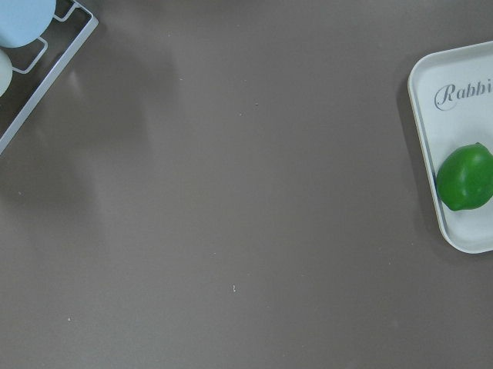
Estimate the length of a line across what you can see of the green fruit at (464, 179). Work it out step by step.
True size ≈ 6.5 cm
Opposite edges: (464, 146), (464, 209)
Size in the image = 209 - 146 = 63 px
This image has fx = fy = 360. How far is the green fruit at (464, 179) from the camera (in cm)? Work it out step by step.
Distance = focal length × true size / size in the image = 360 × 6.5 / 63 = 37.1 cm
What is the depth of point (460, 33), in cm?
39.9
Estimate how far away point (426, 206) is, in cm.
39.3
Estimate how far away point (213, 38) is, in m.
0.405
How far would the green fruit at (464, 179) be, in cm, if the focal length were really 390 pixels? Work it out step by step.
Distance = focal length × true size / size in the image = 390 × 6.5 / 63 = 40.2 cm
